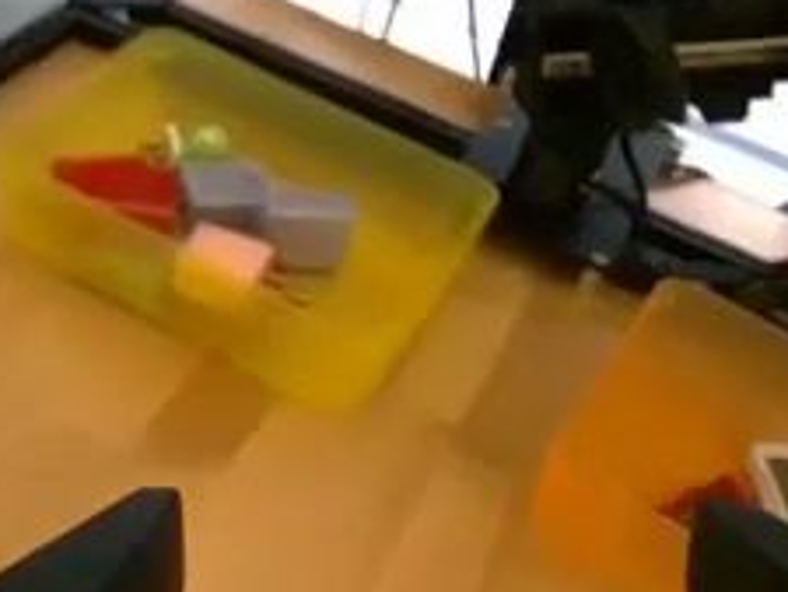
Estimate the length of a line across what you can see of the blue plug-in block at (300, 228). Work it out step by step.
Actual size ~ 5.2 cm
Opposite edges: (264, 224), (351, 234)
Size in pixels = sqrt((351 - 264)**2 + (234 - 224)**2) = 88 px
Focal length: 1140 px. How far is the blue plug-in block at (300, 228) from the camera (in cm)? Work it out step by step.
Depth = focal length * actual size / size in pixels = 1140 * 5.2 / 88 = 67.4 cm
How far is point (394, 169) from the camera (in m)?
0.740
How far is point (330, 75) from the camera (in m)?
0.840
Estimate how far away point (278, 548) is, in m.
0.553
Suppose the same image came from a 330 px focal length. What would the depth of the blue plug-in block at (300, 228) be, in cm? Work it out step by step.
Depth = focal length * actual size / size in pixels = 330 * 5.2 / 88 = 19.5 cm
